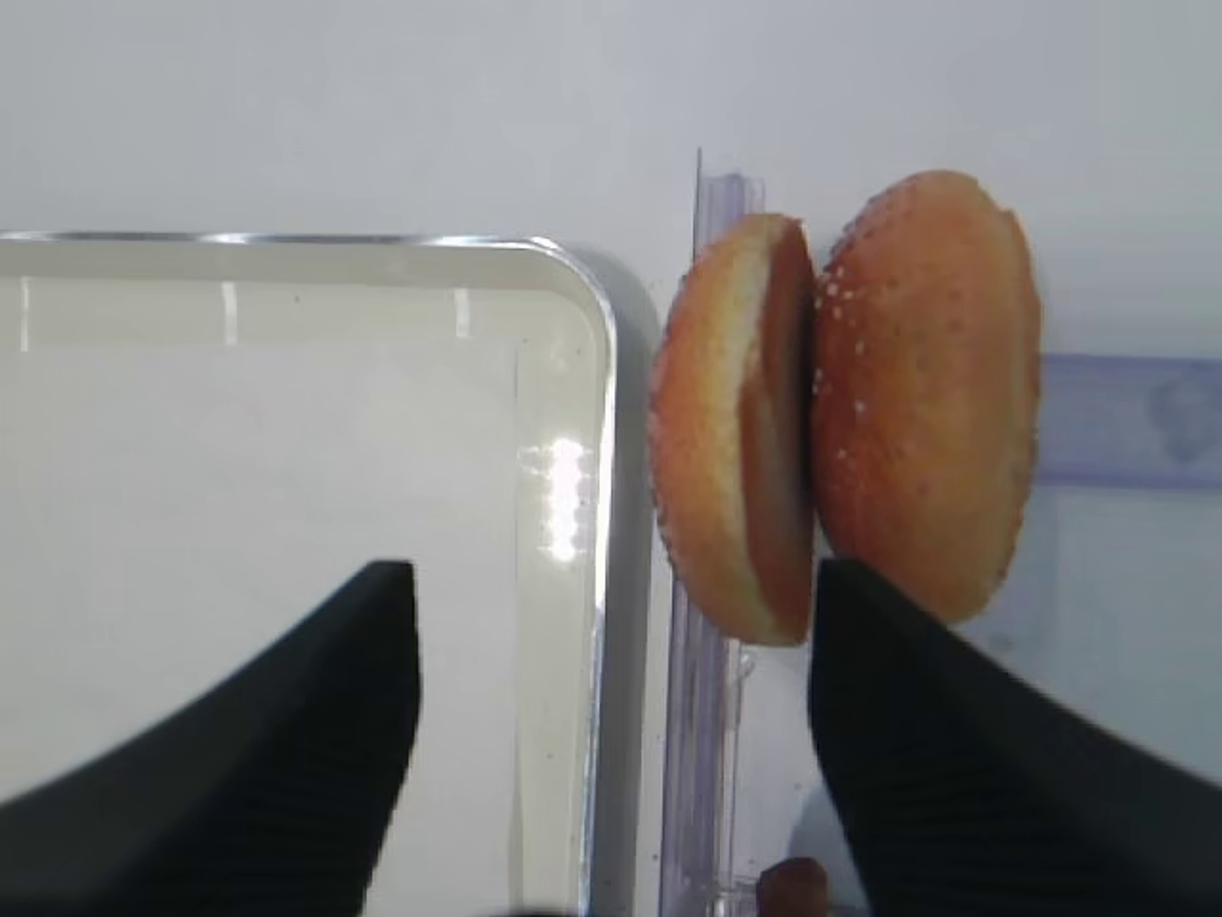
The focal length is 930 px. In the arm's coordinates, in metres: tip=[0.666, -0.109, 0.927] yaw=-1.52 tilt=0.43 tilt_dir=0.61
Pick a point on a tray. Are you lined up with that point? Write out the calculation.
Tray: pixel (573, 572)
Where the gripper would land: (679, 560)
Offset right in the picture ≈ -0.044 m
Offset up in the picture ≈ -0.018 m
Picture right, in the arm's axes = (cos(yaw), sin(yaw)) = (cos(-1.52), sin(-1.52)) = (0.051, -0.999)
Picture up, in the arm's axes = (-sin(yaw), cos(yaw)) = (0.999, 0.051)
Move = offset right × picture right + offset up × picture up = -0.044 × (0.051, -0.999) + (-0.018) × (0.999, 0.051) = (-0.020, 0.043) m
Goal = tip + move = (0.666, -0.109) + (-0.020, 0.043) = (0.646, -0.066) m
Length of the move = √((-0.020)² + 0.043²) = 0.047 m
Lined up (within 0.02 m)? 0.047 ≥ 0.02, so no
